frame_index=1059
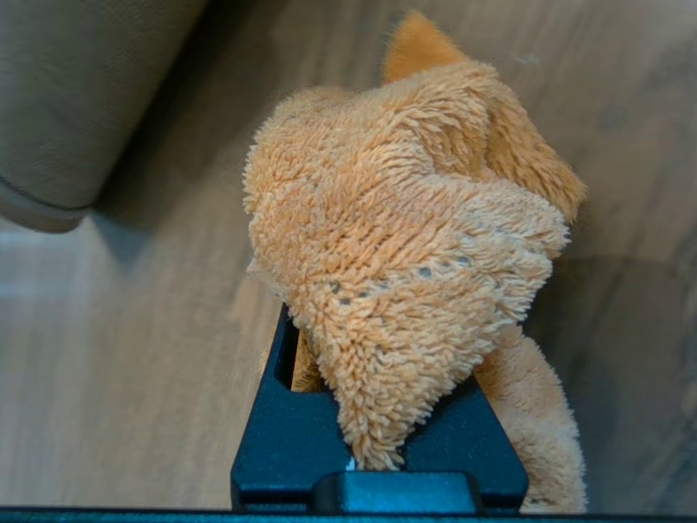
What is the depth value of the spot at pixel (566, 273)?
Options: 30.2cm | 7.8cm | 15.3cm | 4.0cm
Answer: 15.3cm
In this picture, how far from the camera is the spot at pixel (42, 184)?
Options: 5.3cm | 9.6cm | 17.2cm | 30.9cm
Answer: 30.9cm
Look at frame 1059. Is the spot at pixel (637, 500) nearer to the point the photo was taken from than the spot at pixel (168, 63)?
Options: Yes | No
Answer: Yes
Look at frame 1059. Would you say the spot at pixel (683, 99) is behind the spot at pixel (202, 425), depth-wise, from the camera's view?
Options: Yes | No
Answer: No
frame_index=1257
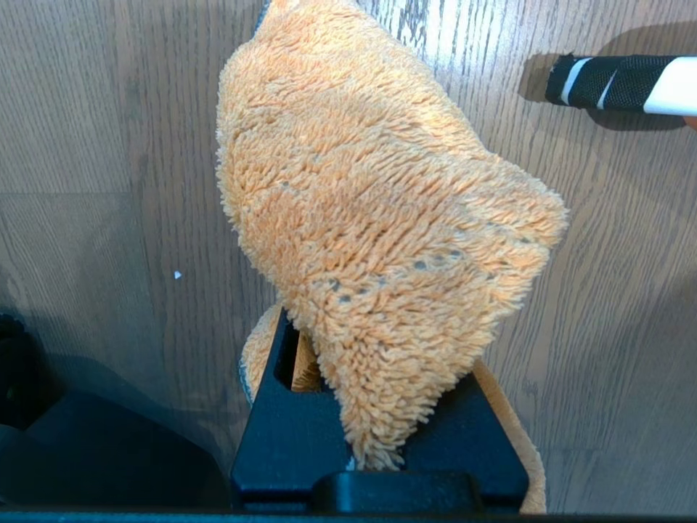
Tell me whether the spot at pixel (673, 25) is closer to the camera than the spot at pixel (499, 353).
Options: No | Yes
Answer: Yes
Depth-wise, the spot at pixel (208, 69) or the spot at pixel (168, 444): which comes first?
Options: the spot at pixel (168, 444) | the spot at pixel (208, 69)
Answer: the spot at pixel (208, 69)
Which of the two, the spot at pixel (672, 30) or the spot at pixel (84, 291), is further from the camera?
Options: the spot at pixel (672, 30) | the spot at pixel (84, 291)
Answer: the spot at pixel (84, 291)
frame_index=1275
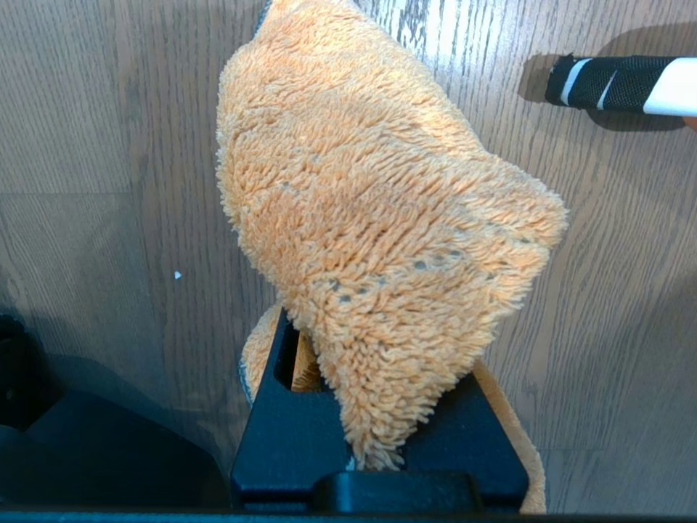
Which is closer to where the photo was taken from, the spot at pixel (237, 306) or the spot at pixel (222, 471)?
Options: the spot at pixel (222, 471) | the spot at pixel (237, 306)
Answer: the spot at pixel (237, 306)
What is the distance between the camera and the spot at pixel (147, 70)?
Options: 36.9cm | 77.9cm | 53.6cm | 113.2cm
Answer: 36.9cm
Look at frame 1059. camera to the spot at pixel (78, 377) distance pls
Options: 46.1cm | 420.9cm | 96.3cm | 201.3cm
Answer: 46.1cm
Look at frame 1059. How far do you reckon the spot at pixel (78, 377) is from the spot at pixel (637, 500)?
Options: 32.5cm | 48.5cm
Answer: 48.5cm
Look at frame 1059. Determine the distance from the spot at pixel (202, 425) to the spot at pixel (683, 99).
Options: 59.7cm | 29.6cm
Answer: 29.6cm
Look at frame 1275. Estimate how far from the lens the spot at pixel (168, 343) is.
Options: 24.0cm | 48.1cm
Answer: 48.1cm
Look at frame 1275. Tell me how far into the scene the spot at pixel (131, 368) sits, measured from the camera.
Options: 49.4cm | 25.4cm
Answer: 49.4cm
